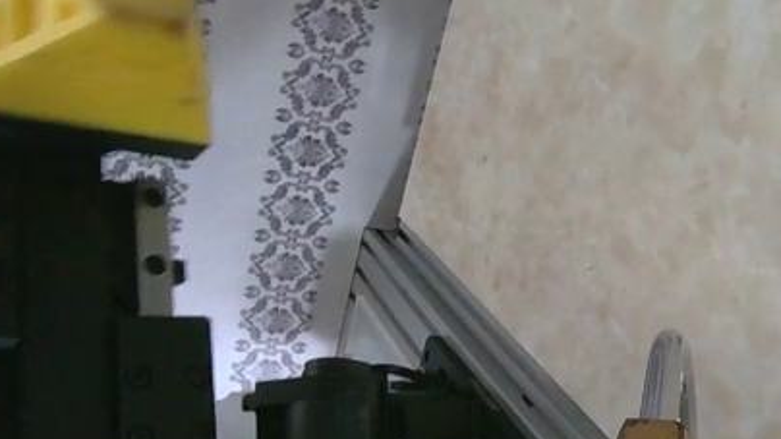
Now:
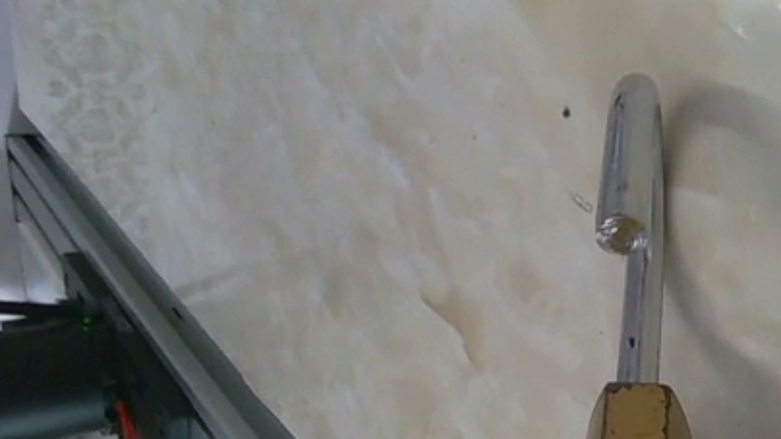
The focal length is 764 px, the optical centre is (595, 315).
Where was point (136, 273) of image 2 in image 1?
[516, 369]
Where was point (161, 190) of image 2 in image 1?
[577, 321]
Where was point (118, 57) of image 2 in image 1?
[556, 221]
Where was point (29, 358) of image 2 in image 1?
[434, 418]
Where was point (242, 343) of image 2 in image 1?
out of view
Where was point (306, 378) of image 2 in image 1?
out of view
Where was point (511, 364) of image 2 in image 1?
out of view
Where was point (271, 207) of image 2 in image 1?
[715, 366]
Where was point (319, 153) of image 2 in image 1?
out of view
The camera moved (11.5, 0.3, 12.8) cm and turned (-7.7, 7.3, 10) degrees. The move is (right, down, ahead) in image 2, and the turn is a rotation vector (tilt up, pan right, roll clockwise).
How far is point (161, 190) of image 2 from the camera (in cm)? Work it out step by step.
In image 1: (577, 321)
Lens distortion: small
Without the rotation = (577, 321) rotated by (7.7, -7.3, -10) degrees = (471, 229)
Shift in x = 471 - 161 = 310 px
Pixels from centre = 471 - 595 = -124 px
Depth = (focal length * move right - pixels from centre * move ahead) / shift = (764 * 11.5 - (-124) * 12.8) / 310 = (8786 - (-1587.2)) / 310 = 10373.2 / 310 = 33.5 cm
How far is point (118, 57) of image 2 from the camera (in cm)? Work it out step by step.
In image 1: (556, 221)
Lens distortion: small
Without the rotation = (556, 221) rotated by (7.7, -7.3, -10) degrees = (430, 130)
Shift in x = 430 - 118 = 312 px
Pixels from centre = 430 - 595 = -165 px
Depth = (focal length * move right - pixels from centre * move ahead) / shift = (764 * 11.5 - (-165) * 12.8) / 312 = (8786 - (-2112)) / 312 = 10898 / 312 = 34.9 cm
